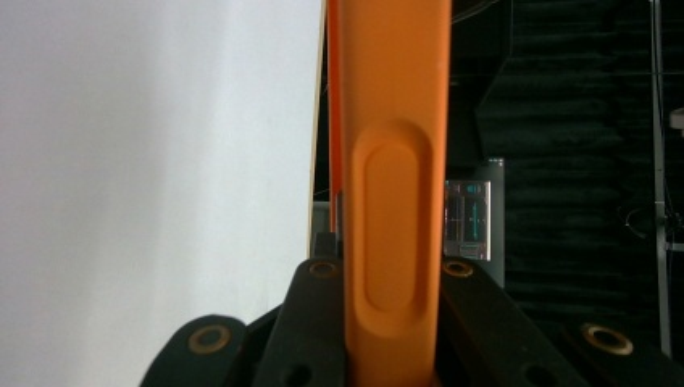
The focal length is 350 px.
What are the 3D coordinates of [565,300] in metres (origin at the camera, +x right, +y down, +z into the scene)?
(1.221, 0.582, 1.887)

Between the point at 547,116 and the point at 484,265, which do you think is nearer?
the point at 484,265

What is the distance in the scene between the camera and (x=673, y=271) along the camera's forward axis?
5.961 feet

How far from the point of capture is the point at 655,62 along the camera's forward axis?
1.890 m

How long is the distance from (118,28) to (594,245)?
2303mm

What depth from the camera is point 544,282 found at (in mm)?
1908

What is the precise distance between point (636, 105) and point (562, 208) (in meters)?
0.688

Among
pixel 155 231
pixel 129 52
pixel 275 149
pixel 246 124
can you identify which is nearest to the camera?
pixel 129 52

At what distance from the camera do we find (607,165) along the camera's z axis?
1.896 metres

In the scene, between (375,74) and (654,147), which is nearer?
(375,74)

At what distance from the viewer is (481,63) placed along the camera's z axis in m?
1.648

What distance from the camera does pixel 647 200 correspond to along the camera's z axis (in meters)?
1.860

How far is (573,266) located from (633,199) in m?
0.482

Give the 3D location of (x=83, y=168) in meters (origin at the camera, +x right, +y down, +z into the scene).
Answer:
(-0.104, -0.010, 0.140)

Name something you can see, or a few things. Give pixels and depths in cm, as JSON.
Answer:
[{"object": "case", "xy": [391, 200], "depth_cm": 4.8}]

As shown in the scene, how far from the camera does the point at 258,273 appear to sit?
1.020 feet

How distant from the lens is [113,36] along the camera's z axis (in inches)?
5.96

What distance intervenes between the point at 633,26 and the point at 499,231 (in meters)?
1.435
